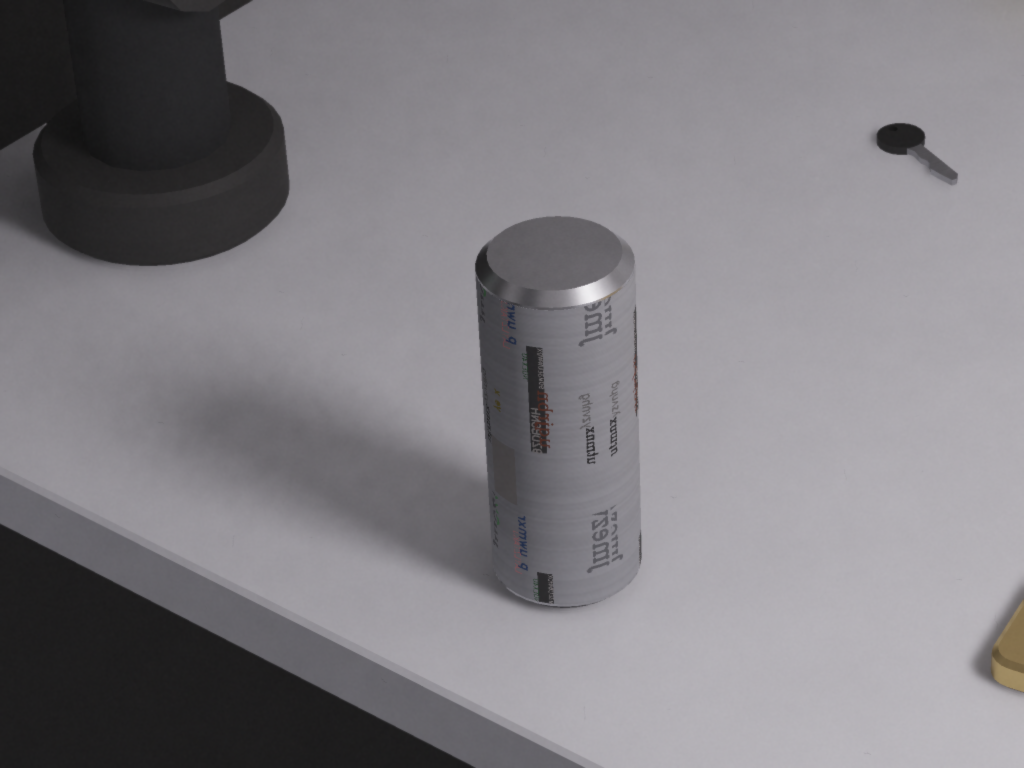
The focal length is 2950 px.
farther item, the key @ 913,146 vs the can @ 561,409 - the key
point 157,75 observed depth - 119 centimeters
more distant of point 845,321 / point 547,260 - point 845,321
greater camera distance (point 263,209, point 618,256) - point 263,209
